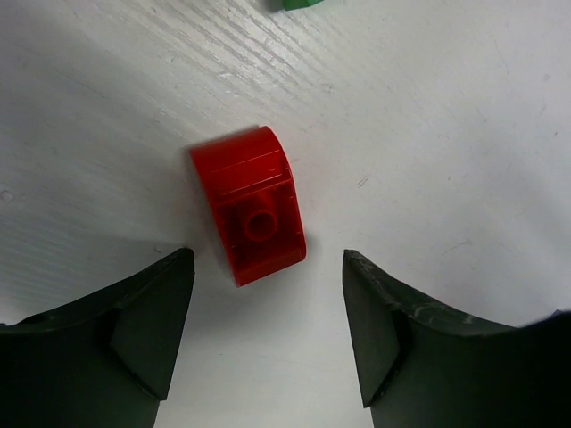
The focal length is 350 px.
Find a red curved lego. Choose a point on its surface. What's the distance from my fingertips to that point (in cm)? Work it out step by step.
Where the fingertips would meet: at (266, 256), depth ≈ 14.9 cm
Red curved lego: at (255, 209), depth ≈ 13.1 cm
Forward = object depth - fingertip depth = 13.1 - 14.9 = -1.8 cm
Right of the fingertips ≈ -0.3 cm
Down from the fingertips ≈ -1.9 cm
Total distance = √(forward² + right² + down²) = √((-1.8)² + (-0.3)² + (-1.9)²) = 2.6 cm
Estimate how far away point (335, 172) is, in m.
0.163
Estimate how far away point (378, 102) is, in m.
0.157
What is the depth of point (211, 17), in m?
0.118
